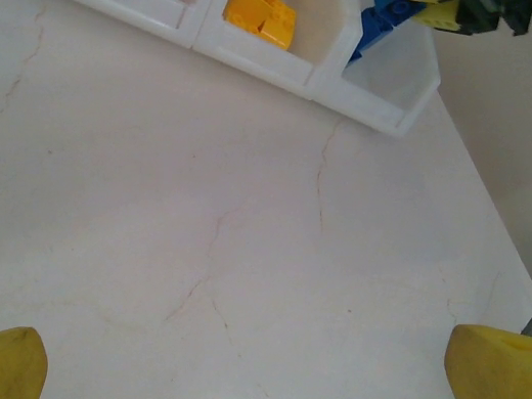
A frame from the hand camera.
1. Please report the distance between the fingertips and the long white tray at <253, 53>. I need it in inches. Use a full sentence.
The Euclidean distance from the gripper fingertips to the long white tray at <253, 53> is 10.8 inches.
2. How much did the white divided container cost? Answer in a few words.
Can't tell from the photo.
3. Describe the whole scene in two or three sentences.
A pale, marble-like surface with thin reddish-brown veins fills most of the view. Along the top is a white divided tray holding yellow-orange and blue pieces, with a dark green object near the top right corner. Two yellow gripper fingertips show at the bottom left and bottom right.
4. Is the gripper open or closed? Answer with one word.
Open
